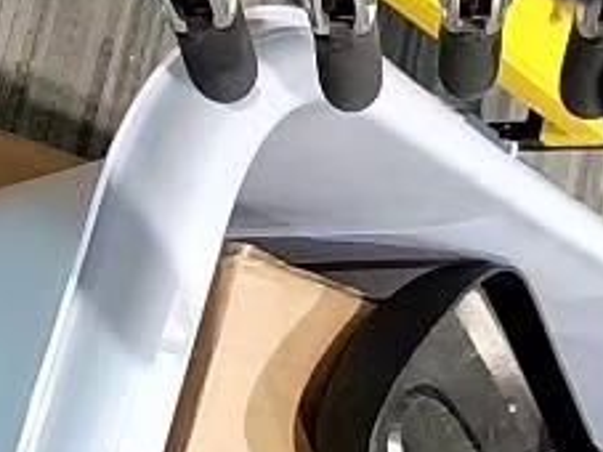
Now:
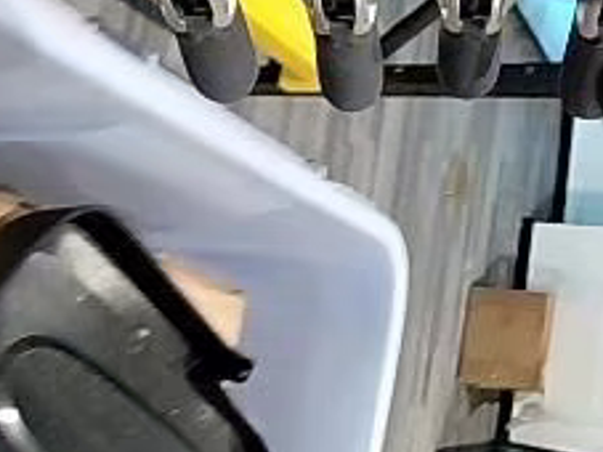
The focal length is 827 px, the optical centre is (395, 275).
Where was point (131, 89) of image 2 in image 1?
[494, 180]
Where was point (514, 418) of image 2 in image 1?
out of view
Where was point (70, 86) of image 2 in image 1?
[450, 180]
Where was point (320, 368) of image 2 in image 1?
out of view
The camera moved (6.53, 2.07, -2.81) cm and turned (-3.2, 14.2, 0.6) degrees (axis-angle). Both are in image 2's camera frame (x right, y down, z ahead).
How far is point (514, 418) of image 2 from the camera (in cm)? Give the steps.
Match in image 1: out of view, so can't triangulate
Depth: about 170.3 cm
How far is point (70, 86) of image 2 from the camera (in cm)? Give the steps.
Match in image 1: (450, 180)
Lens distortion: small
With the camera's turn undone = (450, 180) rotated by (3.2, -14.2, -0.6) degrees = (242, 131)
Disparity in x = 242 - 70 = 172 px
Pixels from centre = 242 - 395 = -153 px
Depth = (focal length * move right - pixels from centre * move ahead) / disparity = (827 * 6.53 - (-153) * (-2.81)) / 172 = (5400.31 - 429.93) / 172 = 4970.38 / 172 = 28.9 cm
